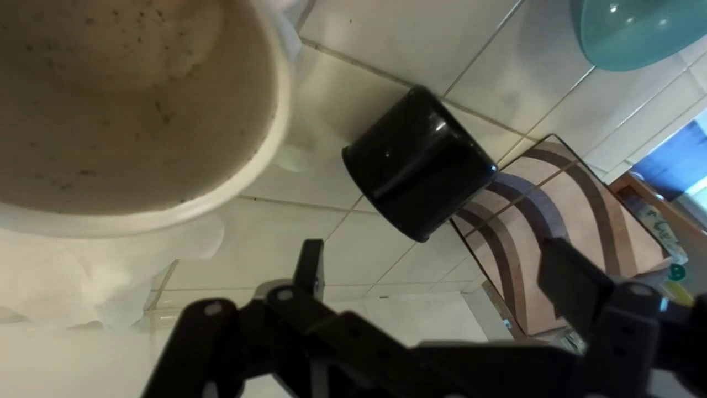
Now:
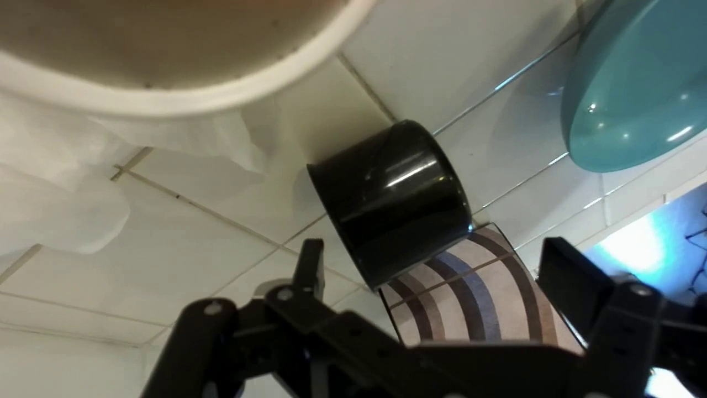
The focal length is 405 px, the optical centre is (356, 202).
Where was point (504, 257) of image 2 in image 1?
[567, 167]
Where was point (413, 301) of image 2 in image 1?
[484, 227]
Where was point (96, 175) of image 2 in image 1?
hidden
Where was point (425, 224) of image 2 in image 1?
[447, 181]
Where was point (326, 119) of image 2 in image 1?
[347, 107]
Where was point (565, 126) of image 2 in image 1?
[578, 38]
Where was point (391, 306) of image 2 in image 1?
[465, 235]
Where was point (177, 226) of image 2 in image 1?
[263, 219]
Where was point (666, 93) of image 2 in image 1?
out of view
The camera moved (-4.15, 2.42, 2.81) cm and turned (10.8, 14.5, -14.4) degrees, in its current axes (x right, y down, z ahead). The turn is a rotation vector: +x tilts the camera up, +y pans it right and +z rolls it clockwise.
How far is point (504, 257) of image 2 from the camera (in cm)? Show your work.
Same point in image 1: (567, 167)
Lens distortion: small
Corrected for the turn = (567, 167) rotated by (-10.8, -14.5, 14.4) degrees = (445, 280)
Shift in x = 445 − 504 = -59 px
Pixels from centre = 445 − 356 = 89 px
Depth = (focal length × move right − pixels from centre × move ahead) ÷ shift = (405 × (-4.15) − 89 × 2.81) ÷ (-59) = (-1680.75 − 250.09) ÷ (-59) = -1930.84 ÷ (-59) = 32.7 cm
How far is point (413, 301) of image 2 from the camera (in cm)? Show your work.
Same point in image 1: (484, 227)
Lens distortion: small
Corrected for the turn = (484, 227) rotated by (-10.8, -14.5, 14.4) degrees = (361, 321)
Shift in x = 361 − 413 = -52 px
Pixels from centre = 361 − 356 = 5 px
Depth = (focal length × move right − pixels from centre × move ahead) ÷ shift = (405 × (-4.15) − 5 × 2.81) ÷ (-52) = (-1680.75 − 14.05) ÷ (-52) = -1694.8 ÷ (-52) = 32.6 cm
